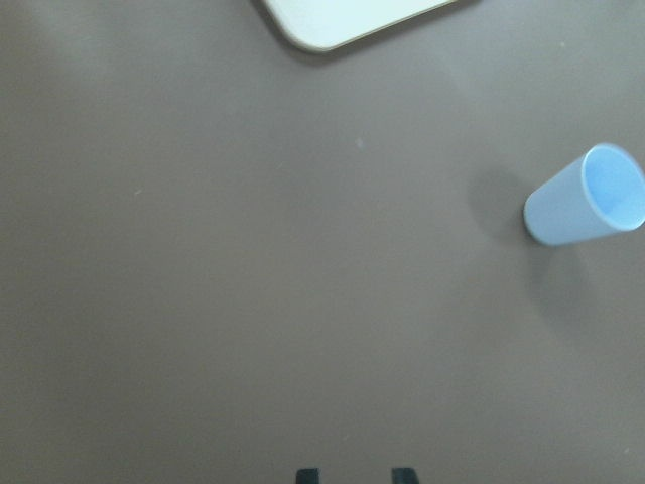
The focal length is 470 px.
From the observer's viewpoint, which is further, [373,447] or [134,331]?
[373,447]

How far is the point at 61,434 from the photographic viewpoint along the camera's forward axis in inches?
11.39

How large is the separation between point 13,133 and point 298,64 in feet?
0.779

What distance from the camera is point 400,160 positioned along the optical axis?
438 mm

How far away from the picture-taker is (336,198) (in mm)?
403

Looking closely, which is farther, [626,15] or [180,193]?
[626,15]

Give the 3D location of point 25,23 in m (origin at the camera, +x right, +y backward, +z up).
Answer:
(-0.227, -0.356, 0.169)

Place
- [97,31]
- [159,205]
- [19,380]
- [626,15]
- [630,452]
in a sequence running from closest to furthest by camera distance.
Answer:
[19,380], [159,205], [97,31], [630,452], [626,15]

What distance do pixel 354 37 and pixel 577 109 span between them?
0.940ft

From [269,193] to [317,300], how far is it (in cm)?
9.6

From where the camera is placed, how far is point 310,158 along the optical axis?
40.6 cm

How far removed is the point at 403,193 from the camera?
428 mm

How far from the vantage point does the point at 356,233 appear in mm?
400

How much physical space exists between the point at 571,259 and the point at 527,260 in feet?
0.189

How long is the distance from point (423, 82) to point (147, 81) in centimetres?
26.5

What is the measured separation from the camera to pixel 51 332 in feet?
0.996

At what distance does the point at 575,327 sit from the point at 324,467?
281mm

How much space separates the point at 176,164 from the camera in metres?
0.364

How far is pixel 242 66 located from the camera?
409 millimetres

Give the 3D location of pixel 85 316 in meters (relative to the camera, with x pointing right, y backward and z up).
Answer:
(-0.159, -0.313, -0.048)

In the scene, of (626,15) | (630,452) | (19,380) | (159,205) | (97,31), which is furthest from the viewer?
(626,15)

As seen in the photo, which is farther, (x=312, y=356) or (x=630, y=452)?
(x=630, y=452)

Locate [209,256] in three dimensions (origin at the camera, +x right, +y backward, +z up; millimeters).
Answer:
(-85, -352, -9)
